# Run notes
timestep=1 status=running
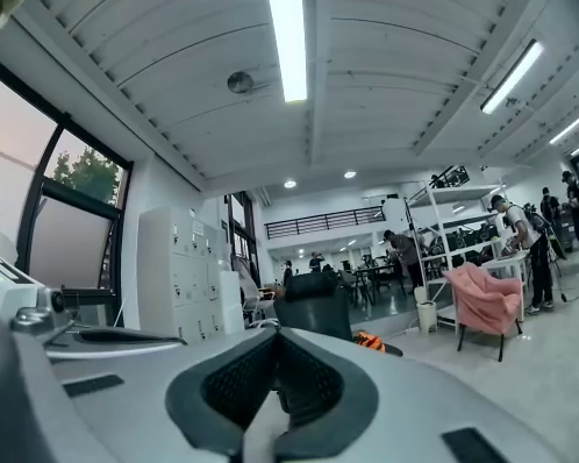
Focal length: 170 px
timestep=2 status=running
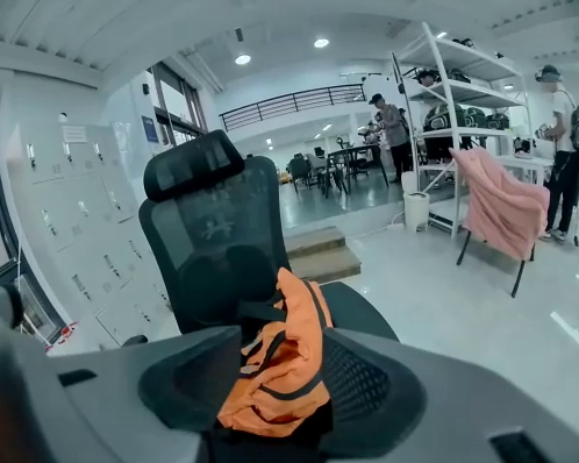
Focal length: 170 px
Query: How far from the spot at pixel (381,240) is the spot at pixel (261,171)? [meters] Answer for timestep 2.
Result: 1.61 m
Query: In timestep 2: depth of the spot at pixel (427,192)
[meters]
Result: About 1.71 m.
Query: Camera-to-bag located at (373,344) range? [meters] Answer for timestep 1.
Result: Maybe 0.67 m.
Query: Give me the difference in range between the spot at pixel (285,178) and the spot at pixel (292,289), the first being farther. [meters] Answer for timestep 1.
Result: About 1.59 m.
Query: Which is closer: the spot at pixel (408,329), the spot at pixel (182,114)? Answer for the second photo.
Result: The nearer one is the spot at pixel (408,329).
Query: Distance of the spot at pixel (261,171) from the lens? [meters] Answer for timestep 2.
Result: About 0.56 m.
